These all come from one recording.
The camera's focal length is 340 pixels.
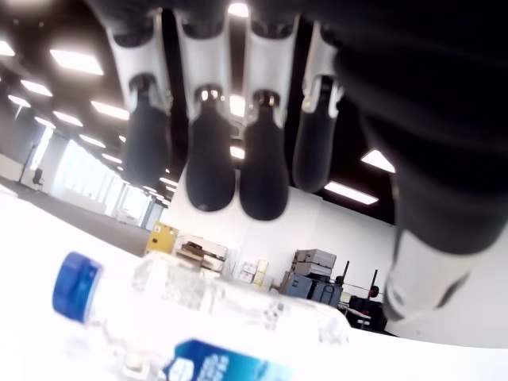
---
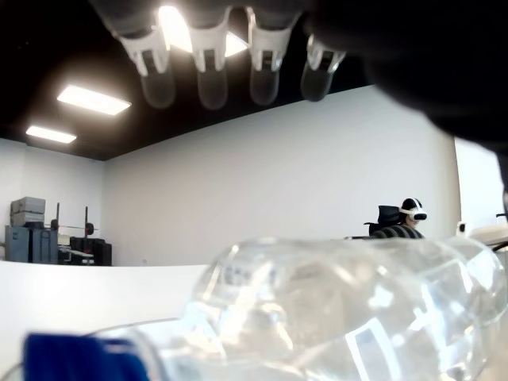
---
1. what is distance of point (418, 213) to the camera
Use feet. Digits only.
7.0
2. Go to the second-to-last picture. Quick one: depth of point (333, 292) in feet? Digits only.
12.4
